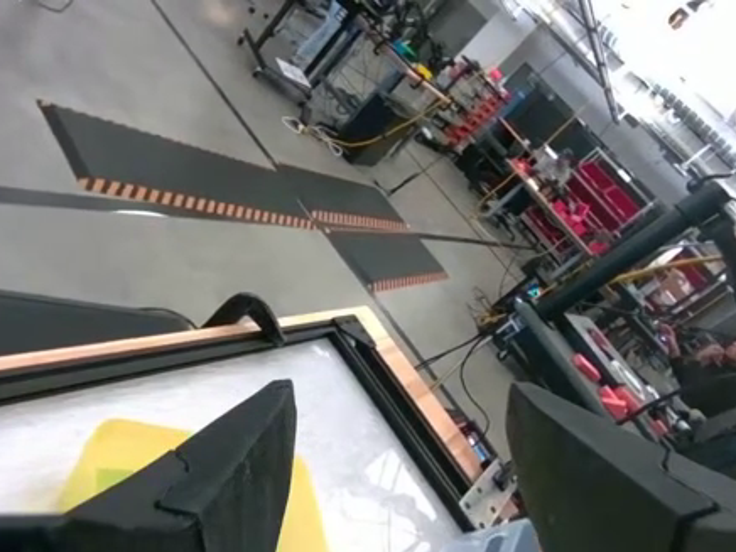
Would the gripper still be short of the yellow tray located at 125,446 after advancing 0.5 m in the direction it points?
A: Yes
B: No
B
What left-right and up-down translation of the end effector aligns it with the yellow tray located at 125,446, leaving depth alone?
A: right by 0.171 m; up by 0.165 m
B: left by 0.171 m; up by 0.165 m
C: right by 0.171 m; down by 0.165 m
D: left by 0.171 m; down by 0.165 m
D
